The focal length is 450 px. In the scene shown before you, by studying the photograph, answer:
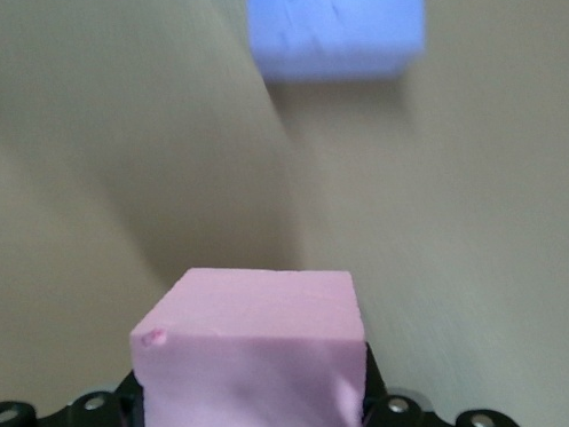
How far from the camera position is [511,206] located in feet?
0.735

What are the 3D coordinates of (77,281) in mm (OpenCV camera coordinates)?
(-111, 36, 238)

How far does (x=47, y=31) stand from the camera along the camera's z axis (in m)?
0.216

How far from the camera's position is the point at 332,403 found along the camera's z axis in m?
0.117

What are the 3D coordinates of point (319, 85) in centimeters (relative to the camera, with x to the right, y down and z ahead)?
(1.7, -6.3, 21.7)

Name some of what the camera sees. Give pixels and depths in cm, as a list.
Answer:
- pink block (253, 380): 11.8 cm

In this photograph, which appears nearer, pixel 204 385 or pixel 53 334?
pixel 204 385

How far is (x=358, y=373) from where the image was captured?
11.6cm

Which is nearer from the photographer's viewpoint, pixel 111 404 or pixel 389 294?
pixel 111 404

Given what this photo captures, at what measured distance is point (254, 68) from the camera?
0.217 m

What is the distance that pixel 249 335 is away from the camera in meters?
0.116

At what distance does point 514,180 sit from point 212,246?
15.8 centimetres

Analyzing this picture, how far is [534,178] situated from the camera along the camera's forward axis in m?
0.221

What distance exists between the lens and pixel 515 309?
0.766 feet

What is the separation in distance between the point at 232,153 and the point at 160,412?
0.433 feet

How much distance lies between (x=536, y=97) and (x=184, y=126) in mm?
174

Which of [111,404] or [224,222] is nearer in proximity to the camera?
[111,404]

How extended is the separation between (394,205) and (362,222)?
0.060ft
